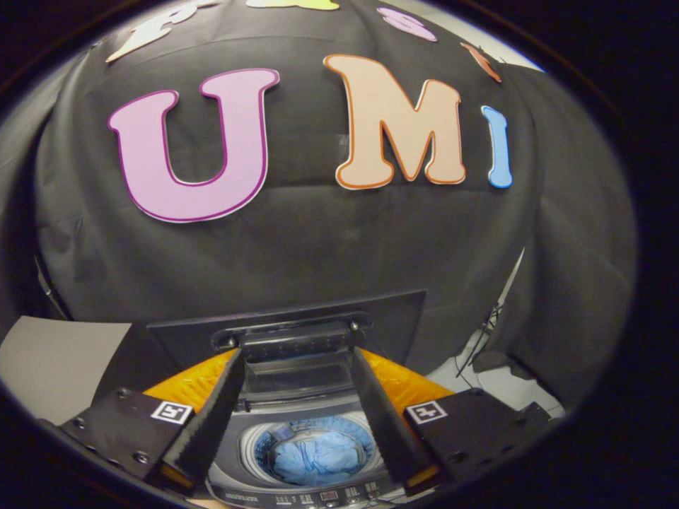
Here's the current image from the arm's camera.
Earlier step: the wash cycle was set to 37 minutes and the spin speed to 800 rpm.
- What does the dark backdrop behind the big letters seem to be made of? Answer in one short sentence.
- It seems to be made of black fabric.
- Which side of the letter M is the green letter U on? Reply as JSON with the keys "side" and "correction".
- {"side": "left", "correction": "The letter U is purple, not green."}
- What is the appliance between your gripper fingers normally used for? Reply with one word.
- Washing
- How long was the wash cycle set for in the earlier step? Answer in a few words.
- 37 minutes
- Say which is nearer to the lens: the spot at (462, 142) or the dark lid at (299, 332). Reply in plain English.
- The dark lid at (299, 332) is closer.
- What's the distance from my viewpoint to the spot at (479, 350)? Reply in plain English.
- Maybe 1.074m.
